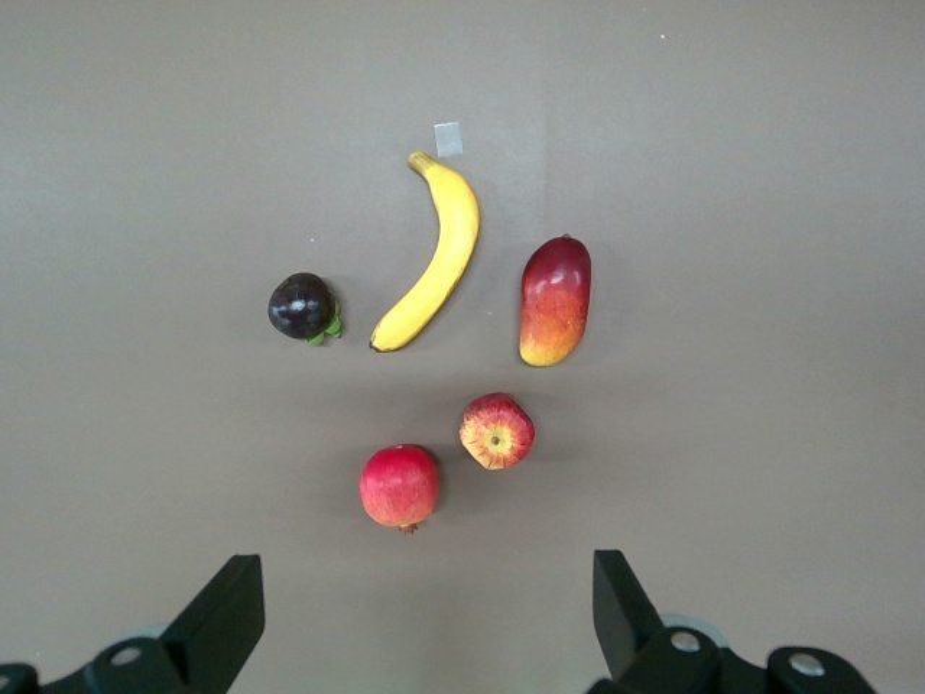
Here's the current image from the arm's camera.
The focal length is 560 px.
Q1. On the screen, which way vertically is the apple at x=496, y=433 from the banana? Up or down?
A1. down

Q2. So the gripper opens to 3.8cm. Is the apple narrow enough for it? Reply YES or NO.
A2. NO

